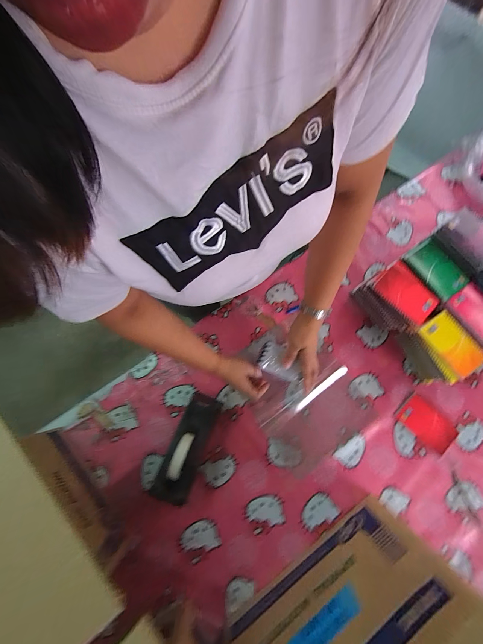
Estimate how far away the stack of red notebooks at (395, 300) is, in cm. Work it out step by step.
Endpoints: (374, 276), (422, 326)
Physical span: about 17.1 cm
Apparent span = sqrt((422 - 374)^2 + (326 - 276)^2) = 69 px
Focal length: about 240 px
Depth = focal length * physical span / apparent span = 240 * 17.1 / 69 = 59.5 cm
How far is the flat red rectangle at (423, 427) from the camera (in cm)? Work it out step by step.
Endpoints: (403, 403), (450, 445)
Physical span: about 15.3 cm
Apparent span = sqrt((450 - 403)^2 + (445 - 403)^2) = 63 px
Depth = focal length * physical span / apparent span = 240 * 15.3 / 63 = 58.3 cm
